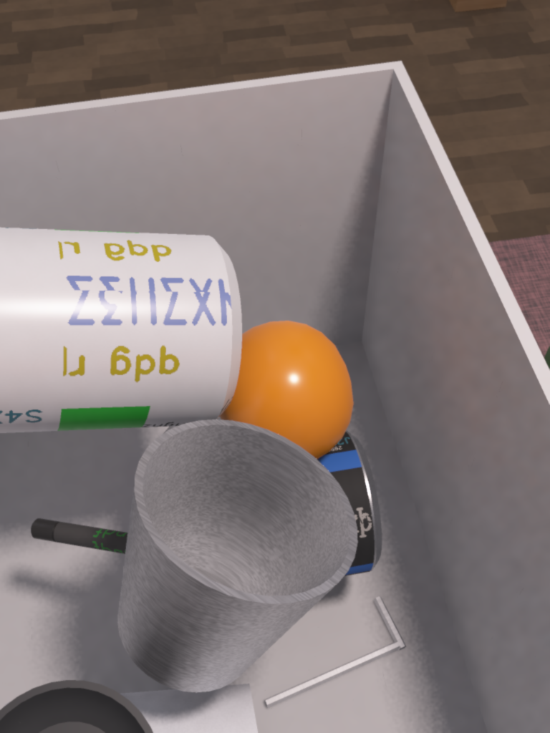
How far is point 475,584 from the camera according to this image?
1.330 ft

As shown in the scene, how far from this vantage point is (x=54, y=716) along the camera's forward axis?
344mm

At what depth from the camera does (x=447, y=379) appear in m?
0.396

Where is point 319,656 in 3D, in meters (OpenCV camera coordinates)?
(0.024, 0.158, 0.450)

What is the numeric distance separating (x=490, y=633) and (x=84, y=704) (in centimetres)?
19.0

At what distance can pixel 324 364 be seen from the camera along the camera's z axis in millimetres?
367

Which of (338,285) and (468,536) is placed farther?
(338,285)

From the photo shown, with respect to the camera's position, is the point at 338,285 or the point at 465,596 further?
the point at 338,285

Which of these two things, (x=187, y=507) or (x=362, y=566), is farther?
(x=362, y=566)

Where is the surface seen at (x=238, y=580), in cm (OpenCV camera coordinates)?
(-1.6, 9.3, 36.0)

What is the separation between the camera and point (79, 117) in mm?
389

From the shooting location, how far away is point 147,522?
0.276 meters

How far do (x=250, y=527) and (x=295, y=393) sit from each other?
0.061 m

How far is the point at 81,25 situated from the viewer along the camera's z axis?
7.325 ft

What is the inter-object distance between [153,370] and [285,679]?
0.210 m

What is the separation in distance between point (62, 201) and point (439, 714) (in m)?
0.332

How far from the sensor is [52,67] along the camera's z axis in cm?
212.1

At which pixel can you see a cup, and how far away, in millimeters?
(235, 537), 354 millimeters
